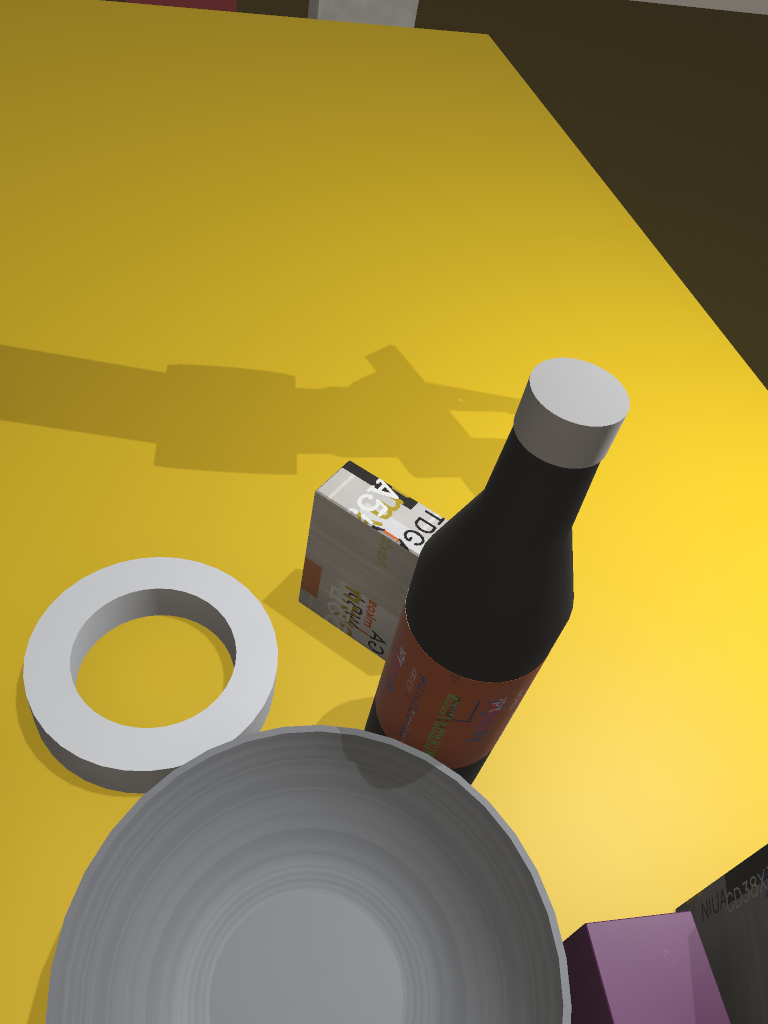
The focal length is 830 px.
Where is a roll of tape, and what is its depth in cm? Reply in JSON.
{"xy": [117, 605], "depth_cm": 41.6}
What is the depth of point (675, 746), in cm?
43.6
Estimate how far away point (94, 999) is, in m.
0.292
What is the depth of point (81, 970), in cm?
29.0
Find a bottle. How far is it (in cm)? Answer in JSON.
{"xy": [498, 575], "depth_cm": 27.8}
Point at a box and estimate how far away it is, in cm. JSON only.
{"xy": [363, 554], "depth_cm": 39.6}
